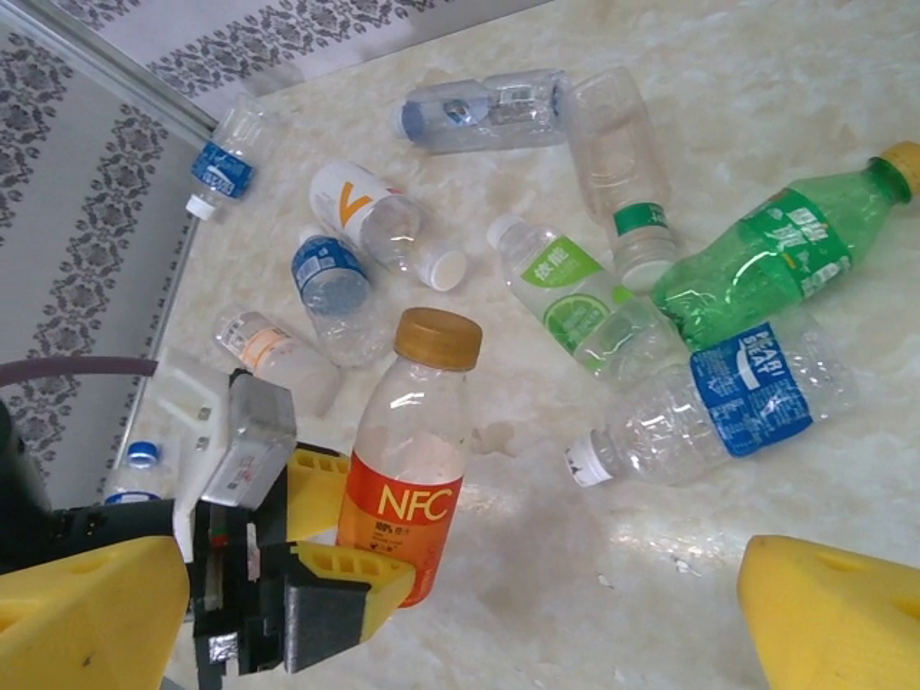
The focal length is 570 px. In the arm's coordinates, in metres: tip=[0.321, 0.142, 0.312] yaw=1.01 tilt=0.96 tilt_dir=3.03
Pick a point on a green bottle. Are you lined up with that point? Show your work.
Green bottle: at (755, 258)
Spot straight below the gripper: (732, 571)
Error right in the image ≈ 0.049 m
Error up in the image ≈ 0.165 m
Image right, in the arm's axes = (cos(yaw), sin(yaw)) = (cos(1.01), sin(1.01)) = (0.532, 0.847)
Image up, in the arm's axes = (-sin(yaw), cos(yaw)) = (-0.847, 0.532)
Move = error right · image right + error up · image up = 0.049 · (0.532, 0.847) + 0.165 · (-0.847, 0.532) = (-0.114, 0.129) m
Target = tip + move = (0.321, 0.142) + (-0.114, 0.129) = (0.207, 0.271) m
Length of the move = √((-0.114)² + 0.129²) = 0.172 m
Lined up (within 0.02 m)? 0.172 ≥ 0.02, so no
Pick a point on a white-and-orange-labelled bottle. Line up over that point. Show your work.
White-and-orange-labelled bottle: at (361, 206)
Spot straight below the gripper: (732, 571)
Error right in the image ≈ -0.240 m
Error up in the image ≈ 0.303 m
Image right, in the arm's axes = (cos(yaw), sin(yaw)) = (cos(1.01), sin(1.01)) = (0.532, 0.847)
Image up, in the arm's axes = (-sin(yaw), cos(yaw)) = (-0.847, 0.532)
Move = error right · image right + error up · image up = -0.240 · (0.532, 0.847) + 0.303 · (-0.847, 0.532) = (-0.384, -0.042) m
Target = tip + move = (0.321, 0.142) + (-0.384, -0.042) = (-0.063, 0.100) m
Length of the move = √((-0.384)² + (-0.042)²) = 0.386 m
Lined up to begin with (within 0.02 m)? 0.386 ≥ 0.02, so no
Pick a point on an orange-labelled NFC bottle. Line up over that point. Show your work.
Orange-labelled NFC bottle: at (414, 482)
Spot straight below the gripper: (732, 571)
Error right in the image ≈ -0.108 m
Error up in the image ≈ 0.040 m
Image right, in the arm's axes = (cos(yaw), sin(yaw)) = (cos(1.01), sin(1.01)) = (0.532, 0.847)
Image up, in the arm's axes = (-sin(yaw), cos(yaw)) = (-0.847, 0.532)
Move = error right · image right + error up · image up = -0.108 · (0.532, 0.847) + 0.040 · (-0.847, 0.532) = (-0.091, -0.070) m
Target = tip + move = (0.321, 0.142) + (-0.091, -0.070) = (0.230, 0.072) m
Length of the move = √((-0.091)² + (-0.070)²) = 0.115 m
Lined up to begin with (within 0.02 m)? 0.115 ≥ 0.02, so no
